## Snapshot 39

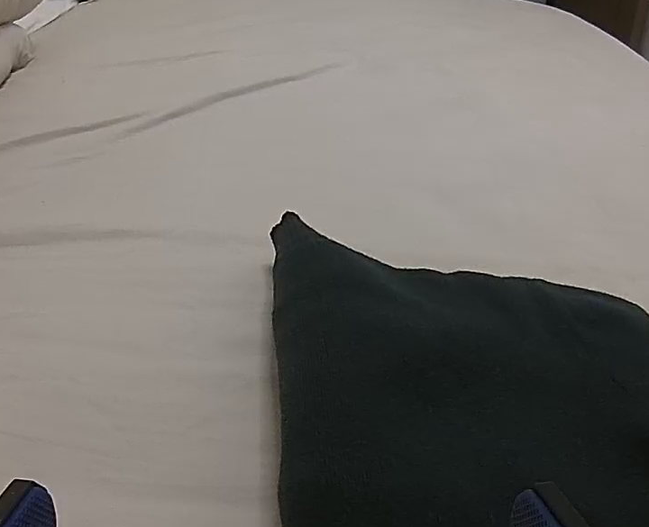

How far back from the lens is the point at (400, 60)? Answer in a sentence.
Its depth is about 0.875 m.
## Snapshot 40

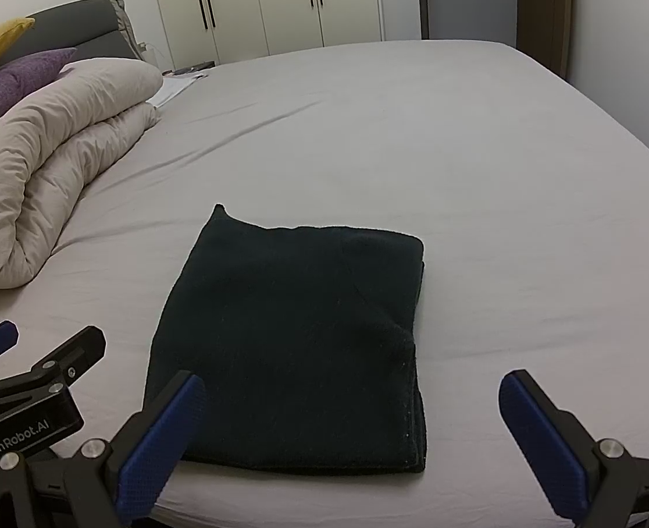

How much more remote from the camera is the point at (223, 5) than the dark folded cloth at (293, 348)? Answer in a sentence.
The point at (223, 5) sits 1.781 m further back.
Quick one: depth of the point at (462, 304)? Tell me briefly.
Roughly 0.325 m from the viewpoint.
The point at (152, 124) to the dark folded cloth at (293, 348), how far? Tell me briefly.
1.111 m or so.
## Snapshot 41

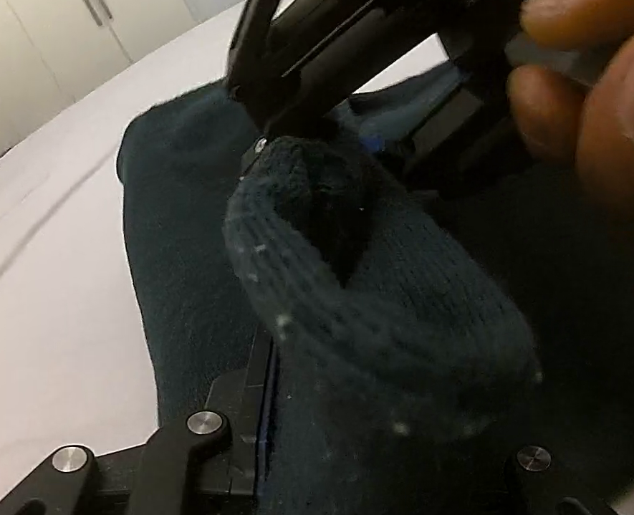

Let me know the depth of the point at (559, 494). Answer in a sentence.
The depth is 0.065 m.
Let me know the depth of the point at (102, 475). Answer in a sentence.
I'd say 0.074 m.
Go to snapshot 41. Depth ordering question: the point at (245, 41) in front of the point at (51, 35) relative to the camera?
yes
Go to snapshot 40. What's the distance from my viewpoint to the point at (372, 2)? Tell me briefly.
About 2.110 m from the camera.
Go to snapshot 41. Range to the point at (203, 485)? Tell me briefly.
0.074 m or so.
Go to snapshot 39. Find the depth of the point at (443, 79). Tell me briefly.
0.804 m, roughly.
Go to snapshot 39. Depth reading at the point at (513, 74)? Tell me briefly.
0.864 m from the camera.
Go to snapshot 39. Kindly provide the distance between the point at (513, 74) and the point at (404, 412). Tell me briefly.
Around 0.757 m.
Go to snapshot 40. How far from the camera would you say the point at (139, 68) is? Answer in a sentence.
It's about 0.950 m away.
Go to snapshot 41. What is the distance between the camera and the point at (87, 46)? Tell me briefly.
Looks like 2.011 m.
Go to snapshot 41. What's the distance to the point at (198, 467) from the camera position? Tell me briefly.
0.077 m or so.
